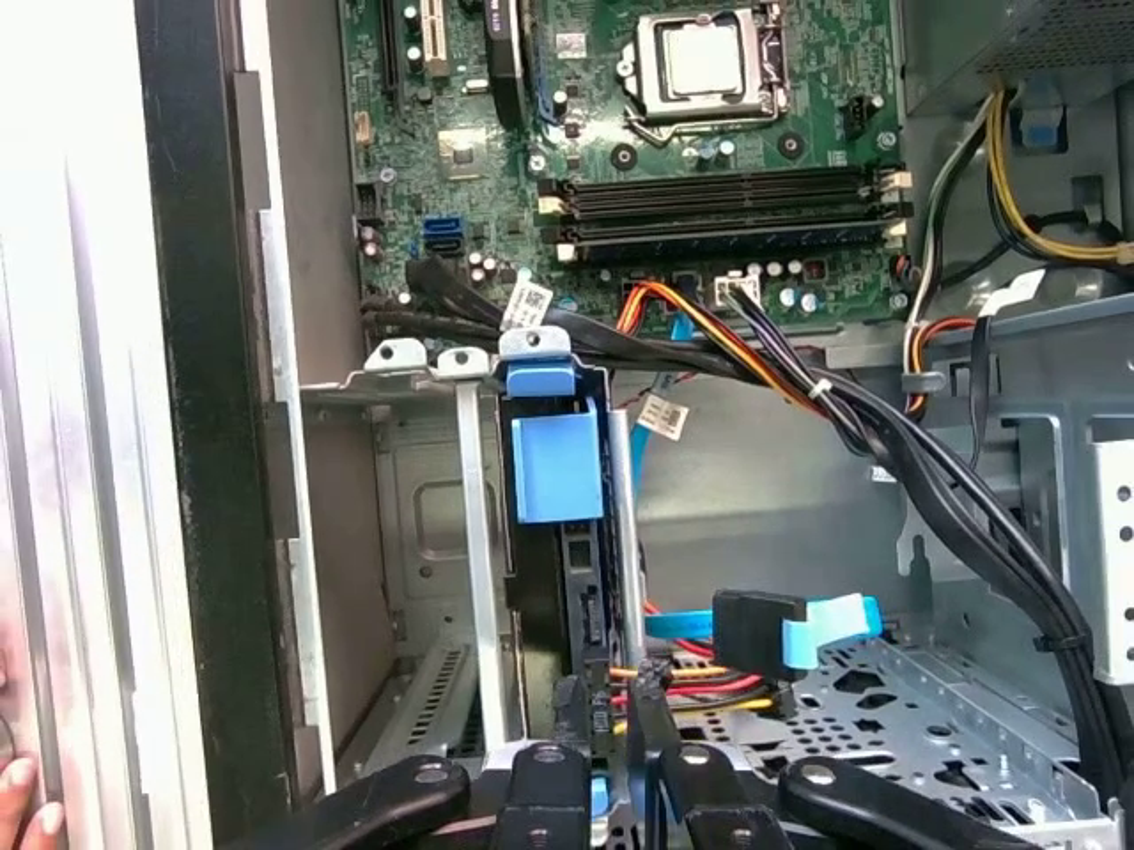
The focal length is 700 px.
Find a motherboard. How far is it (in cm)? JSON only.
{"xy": [585, 149], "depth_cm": 30.9}
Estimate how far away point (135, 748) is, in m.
0.333
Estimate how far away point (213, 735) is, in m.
0.156
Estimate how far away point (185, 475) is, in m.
0.153
